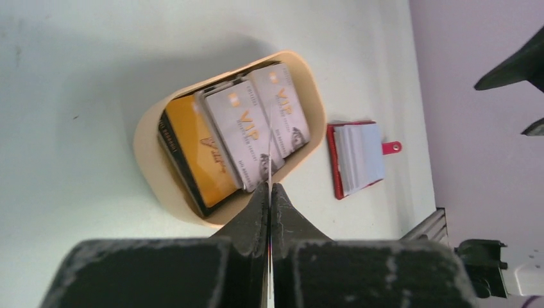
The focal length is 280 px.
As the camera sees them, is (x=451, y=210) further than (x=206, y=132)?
Yes

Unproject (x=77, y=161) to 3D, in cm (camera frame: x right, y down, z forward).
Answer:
(-12.2, 0.4, 17.0)

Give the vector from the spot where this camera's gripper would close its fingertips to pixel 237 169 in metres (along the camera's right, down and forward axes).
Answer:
(-0.028, -0.006, 0.077)

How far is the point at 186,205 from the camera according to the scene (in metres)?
0.182

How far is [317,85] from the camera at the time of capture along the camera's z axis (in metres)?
0.376

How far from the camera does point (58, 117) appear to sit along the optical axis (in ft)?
0.542

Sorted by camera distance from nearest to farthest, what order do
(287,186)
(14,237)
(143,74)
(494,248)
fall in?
(14,237)
(143,74)
(287,186)
(494,248)

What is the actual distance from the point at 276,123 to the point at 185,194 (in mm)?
109

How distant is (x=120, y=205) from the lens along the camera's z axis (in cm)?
18.5

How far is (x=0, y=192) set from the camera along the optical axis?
144mm

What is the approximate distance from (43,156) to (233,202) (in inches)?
4.98

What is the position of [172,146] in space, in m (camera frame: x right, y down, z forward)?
(-0.073, -0.006, 0.199)

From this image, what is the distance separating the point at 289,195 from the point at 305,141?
0.064 meters

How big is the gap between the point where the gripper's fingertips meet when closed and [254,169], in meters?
0.090

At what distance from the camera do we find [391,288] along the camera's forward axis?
30 mm

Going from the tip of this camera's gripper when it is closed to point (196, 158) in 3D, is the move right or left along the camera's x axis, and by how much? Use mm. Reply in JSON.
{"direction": "left", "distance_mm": 57}

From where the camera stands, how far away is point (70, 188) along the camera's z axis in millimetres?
166

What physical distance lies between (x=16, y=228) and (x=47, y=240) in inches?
0.62

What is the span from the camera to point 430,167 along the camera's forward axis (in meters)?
0.798

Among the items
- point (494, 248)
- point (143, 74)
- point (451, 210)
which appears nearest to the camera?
point (143, 74)

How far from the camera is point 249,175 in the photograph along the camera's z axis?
0.769ft

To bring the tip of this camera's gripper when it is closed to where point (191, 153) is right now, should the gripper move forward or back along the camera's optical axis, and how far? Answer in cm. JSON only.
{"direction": "forward", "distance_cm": 5.8}

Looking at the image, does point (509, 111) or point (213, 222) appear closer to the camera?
point (213, 222)

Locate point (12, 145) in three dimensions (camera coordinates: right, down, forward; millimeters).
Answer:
(-143, -5, 149)

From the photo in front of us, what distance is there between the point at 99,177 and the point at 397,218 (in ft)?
1.679

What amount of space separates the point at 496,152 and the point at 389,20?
433 millimetres

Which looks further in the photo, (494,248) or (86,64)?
(494,248)
